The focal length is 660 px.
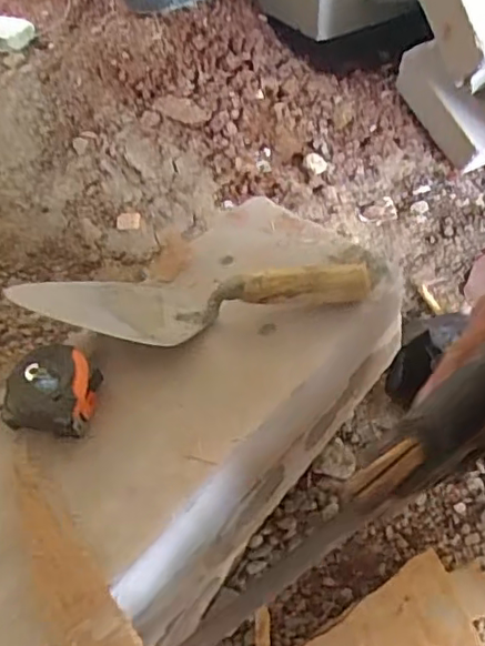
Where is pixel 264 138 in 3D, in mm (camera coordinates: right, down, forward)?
(35, -285, 996)

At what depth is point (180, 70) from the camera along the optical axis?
41.02 inches

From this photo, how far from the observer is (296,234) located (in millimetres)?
651

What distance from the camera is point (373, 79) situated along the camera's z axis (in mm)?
1009

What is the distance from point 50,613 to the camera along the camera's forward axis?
440 mm

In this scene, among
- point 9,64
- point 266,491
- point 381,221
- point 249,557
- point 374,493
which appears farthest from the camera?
point 9,64

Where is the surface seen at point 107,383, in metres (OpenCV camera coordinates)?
(-0.112, 0.049, 0.554)

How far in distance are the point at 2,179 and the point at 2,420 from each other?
635 millimetres

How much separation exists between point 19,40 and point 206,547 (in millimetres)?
1027

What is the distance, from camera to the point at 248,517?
587 millimetres

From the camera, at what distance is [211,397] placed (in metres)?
0.537

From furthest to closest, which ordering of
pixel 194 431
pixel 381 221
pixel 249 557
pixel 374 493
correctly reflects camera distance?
pixel 381 221 > pixel 249 557 > pixel 194 431 > pixel 374 493

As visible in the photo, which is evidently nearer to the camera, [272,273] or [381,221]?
[272,273]

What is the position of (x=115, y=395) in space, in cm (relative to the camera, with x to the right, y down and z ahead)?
(-10.3, 5.9, 54.9)

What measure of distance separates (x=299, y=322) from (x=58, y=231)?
0.548 meters

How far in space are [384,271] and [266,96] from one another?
1.691 ft

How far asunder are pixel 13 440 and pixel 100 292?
0.474ft

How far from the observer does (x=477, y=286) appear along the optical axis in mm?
859

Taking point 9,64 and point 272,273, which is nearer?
point 272,273

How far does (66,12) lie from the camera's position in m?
1.265

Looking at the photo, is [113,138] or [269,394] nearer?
[269,394]

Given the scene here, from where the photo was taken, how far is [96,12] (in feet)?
4.097

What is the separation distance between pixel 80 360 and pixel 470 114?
2.203 ft
